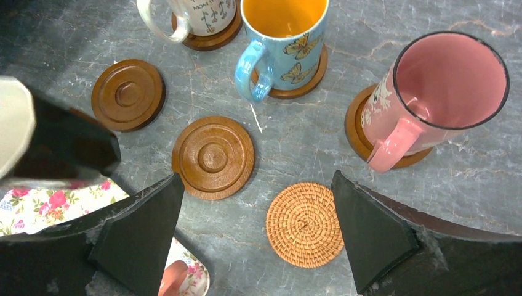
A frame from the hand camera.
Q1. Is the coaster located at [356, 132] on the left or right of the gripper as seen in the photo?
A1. Right.

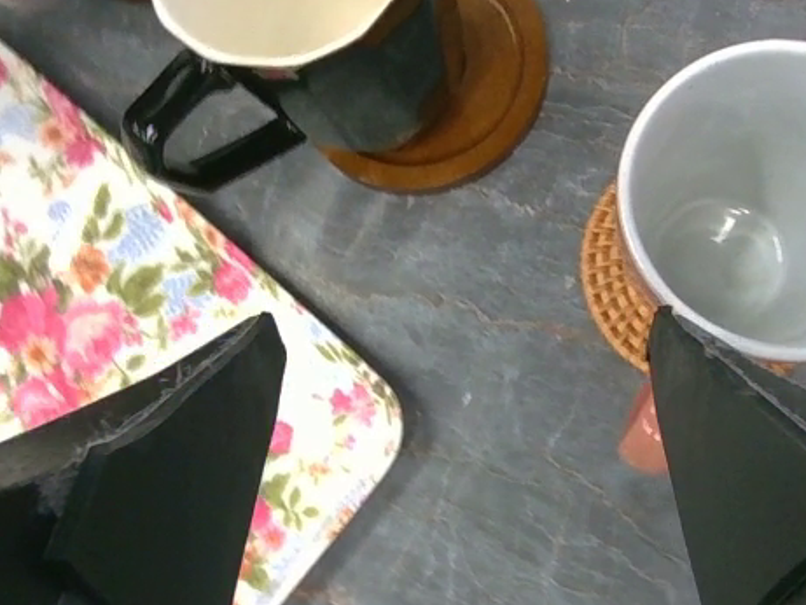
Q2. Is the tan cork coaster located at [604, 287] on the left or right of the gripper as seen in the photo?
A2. Right.

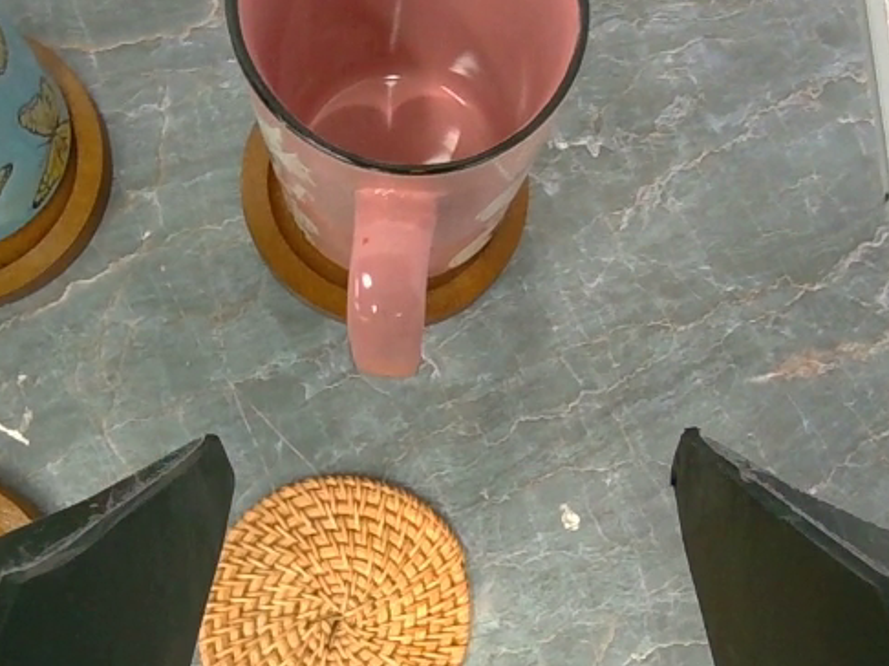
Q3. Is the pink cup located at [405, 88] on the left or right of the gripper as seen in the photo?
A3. Left.

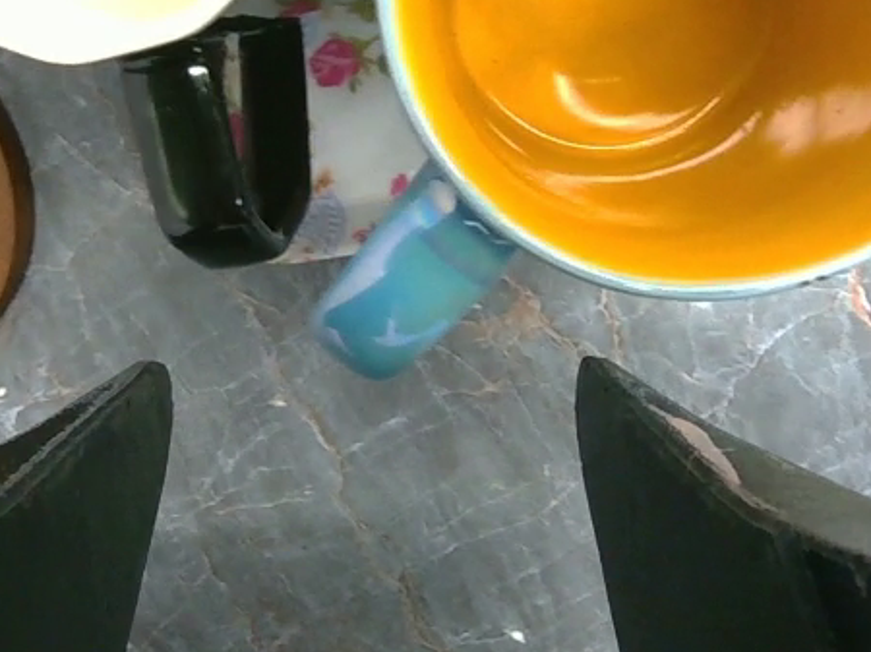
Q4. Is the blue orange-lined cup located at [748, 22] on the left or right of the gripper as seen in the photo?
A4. Right.

